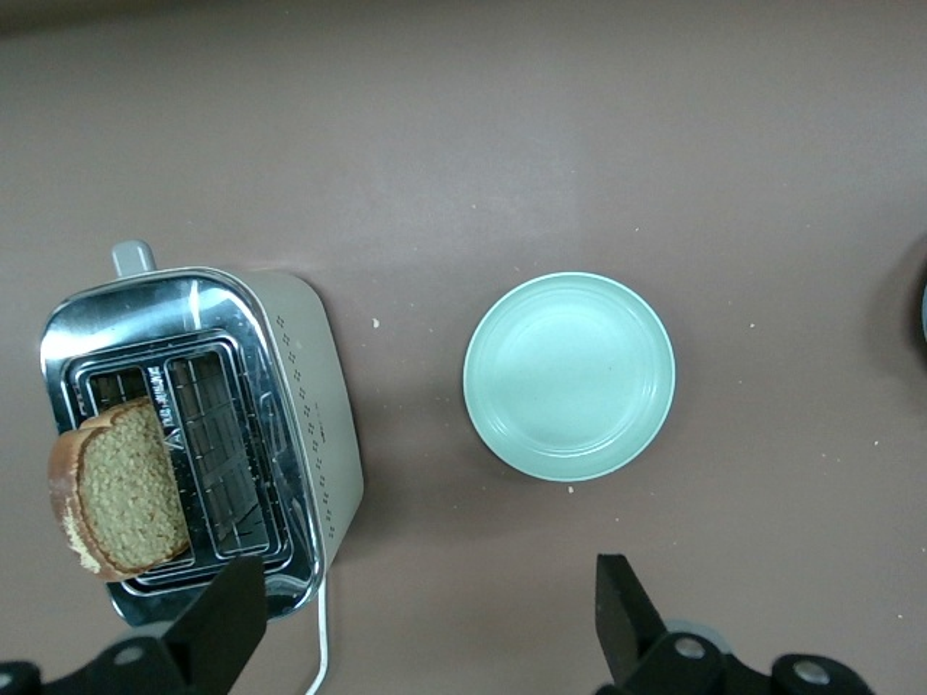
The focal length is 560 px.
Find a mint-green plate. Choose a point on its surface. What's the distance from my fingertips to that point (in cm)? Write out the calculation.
Where the fingertips would meet: pixel (432, 565), depth ≈ 16.4 cm
Mint-green plate: pixel (568, 365), depth ≈ 54.2 cm
Ahead = object depth - fingertip depth = 54.2 - 16.4 = 37.8 cm
Right of the fingertips ≈ 10.7 cm
Down from the fingertips ≈ -5.1 cm
Straight-line distance = sqrt(ahead^2 + right^2 + down^2) = sqrt(37.8^2 + 10.7^2 + (-5.1)^2) = 39.6 cm
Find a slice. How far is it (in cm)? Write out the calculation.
Location: (118, 507)
Opposite edges: (93, 417), (136, 575)
Apparent size = sqrt((136 - 93)^2 + (575 - 417)^2) = 164 px
Physical size ≈ 10.2 cm
Distance from the camera = focal length * physical size / apparent size = 560 * 10.2 / 164 = 34.8 cm
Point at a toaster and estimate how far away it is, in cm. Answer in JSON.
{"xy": [229, 354], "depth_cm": 35.8}
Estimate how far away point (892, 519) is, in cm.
57.4
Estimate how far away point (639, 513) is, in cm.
56.9
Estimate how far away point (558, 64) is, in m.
0.515
